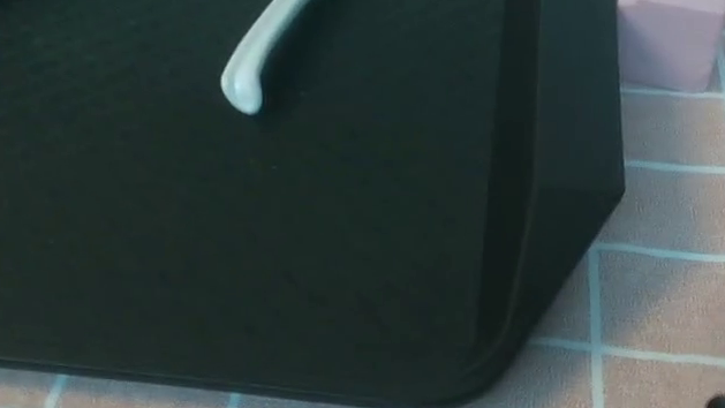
| further back: the spot at (152,395) or the spot at (370,144) | spot at (370,144) |
| dist the spot at (510,186) to the spot at (152,395) (millimeters) | 126 |
| estimated 3D distance, the spot at (633,148) to the spot at (440,386) (millimeters) | 131 |
| depth excess of the spot at (633,148) over the spot at (440,386) (millimeters) | 85 |
